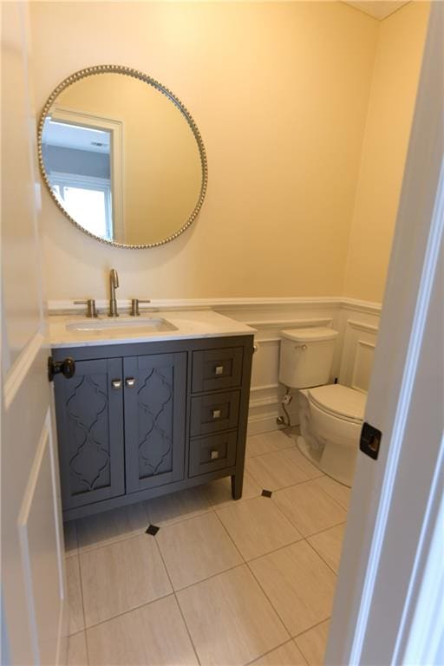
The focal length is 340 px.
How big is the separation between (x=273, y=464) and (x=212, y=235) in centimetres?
140

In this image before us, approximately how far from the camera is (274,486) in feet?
6.20

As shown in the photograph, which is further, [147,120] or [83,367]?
[147,120]

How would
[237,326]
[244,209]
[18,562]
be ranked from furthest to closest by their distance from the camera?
[244,209] → [237,326] → [18,562]

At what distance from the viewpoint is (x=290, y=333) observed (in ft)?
7.18

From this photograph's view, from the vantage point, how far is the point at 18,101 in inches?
24.2

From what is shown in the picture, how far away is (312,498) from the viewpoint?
1.81 meters

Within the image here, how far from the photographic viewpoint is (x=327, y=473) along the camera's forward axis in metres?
2.02

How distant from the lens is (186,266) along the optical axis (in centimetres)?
186

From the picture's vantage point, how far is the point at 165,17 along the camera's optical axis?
154cm

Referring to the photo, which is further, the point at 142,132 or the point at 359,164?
the point at 359,164

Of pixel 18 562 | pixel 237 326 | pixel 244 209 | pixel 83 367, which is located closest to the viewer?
pixel 18 562

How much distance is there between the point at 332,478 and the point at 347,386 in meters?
0.69

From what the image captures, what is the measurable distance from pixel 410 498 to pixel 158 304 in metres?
1.50

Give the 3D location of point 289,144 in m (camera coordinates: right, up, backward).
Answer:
(0.39, 1.10, -2.00)

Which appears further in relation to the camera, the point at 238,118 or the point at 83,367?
the point at 238,118

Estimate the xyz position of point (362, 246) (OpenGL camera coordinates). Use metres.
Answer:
(0.94, 0.58, -2.29)

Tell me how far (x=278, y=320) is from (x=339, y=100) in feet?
4.55

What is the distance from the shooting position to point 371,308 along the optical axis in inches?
87.3

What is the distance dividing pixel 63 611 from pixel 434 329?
1.26 meters

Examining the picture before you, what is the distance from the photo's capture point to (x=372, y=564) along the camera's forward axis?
0.59 metres

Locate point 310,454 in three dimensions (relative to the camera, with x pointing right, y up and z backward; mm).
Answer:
(562, -770, -2156)

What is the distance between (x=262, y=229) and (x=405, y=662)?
1.88m
